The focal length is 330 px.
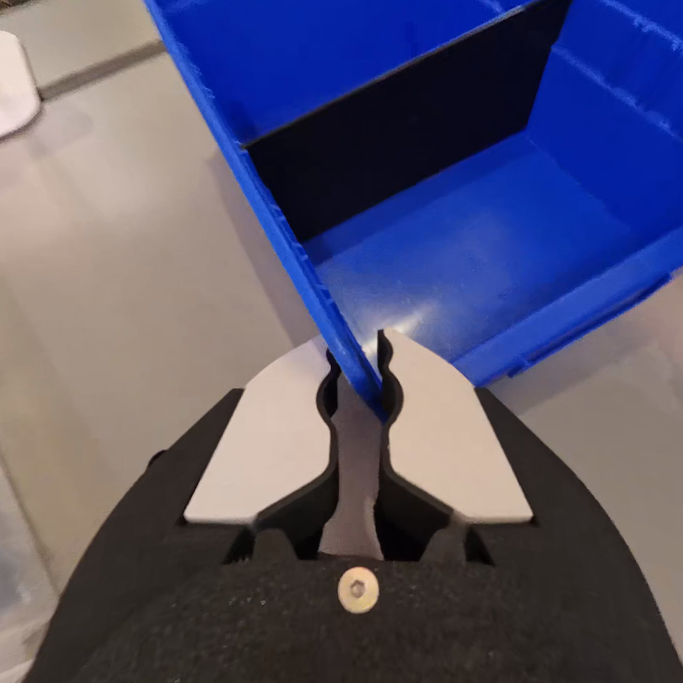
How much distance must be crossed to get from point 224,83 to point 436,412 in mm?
290

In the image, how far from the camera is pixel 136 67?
0.343 meters

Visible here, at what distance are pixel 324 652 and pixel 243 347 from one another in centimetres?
18.3

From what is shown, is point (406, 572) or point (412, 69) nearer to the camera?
point (406, 572)

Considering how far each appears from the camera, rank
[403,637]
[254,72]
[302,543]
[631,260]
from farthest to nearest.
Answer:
[254,72] → [302,543] → [631,260] → [403,637]

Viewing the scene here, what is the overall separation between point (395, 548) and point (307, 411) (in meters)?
0.116

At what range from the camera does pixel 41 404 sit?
213 mm

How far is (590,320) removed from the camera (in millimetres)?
132

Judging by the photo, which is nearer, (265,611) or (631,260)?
(265,611)

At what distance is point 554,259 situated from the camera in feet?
0.660

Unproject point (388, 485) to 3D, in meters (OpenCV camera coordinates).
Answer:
(0.011, 0.031, 0.069)

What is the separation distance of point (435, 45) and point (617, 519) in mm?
349

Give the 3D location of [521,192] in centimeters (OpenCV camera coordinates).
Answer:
(12.3, -9.9, 22.3)

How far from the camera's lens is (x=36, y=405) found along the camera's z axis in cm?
21.3

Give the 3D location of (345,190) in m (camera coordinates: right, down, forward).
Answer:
(0.004, -0.092, 0.214)

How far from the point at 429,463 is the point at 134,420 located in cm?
19.2

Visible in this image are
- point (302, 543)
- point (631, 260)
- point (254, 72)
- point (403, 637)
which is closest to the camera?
point (403, 637)

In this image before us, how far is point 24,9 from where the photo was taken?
40.6 cm

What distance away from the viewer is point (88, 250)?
0.846ft

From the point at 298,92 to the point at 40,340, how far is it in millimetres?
262

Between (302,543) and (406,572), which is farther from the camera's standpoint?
(302,543)

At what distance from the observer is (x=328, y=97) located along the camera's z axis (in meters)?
0.296

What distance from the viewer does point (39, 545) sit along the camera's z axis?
0.590ft
